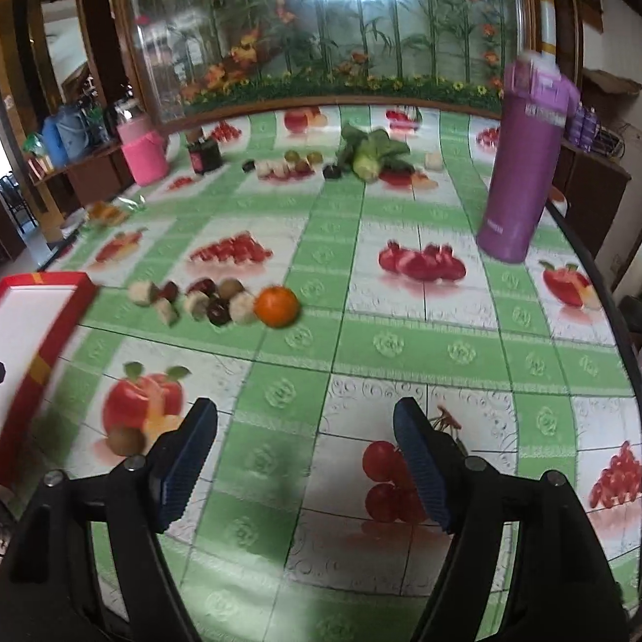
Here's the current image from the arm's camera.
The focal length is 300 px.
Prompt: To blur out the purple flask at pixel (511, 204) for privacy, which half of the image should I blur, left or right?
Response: right

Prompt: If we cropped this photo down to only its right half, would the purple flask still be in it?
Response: yes

